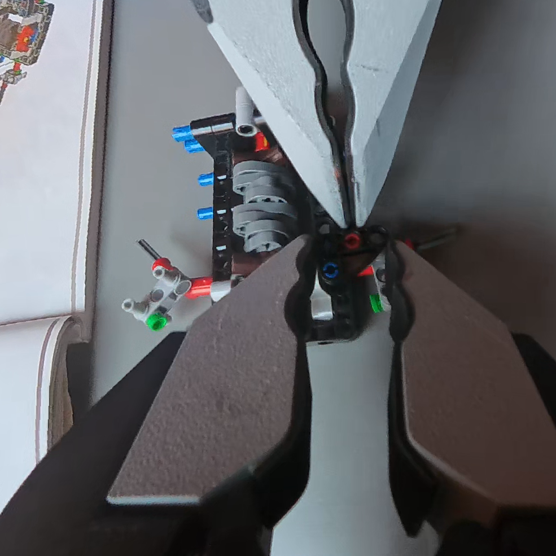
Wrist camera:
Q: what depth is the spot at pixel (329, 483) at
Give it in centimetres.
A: 15.9 centimetres
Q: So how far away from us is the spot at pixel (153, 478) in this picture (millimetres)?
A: 70 millimetres
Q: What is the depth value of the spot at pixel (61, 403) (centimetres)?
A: 20.2 centimetres
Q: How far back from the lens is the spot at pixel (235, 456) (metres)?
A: 0.071 metres
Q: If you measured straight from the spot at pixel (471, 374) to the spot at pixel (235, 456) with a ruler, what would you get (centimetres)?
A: 4.4 centimetres
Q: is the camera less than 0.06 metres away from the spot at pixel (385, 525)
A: no
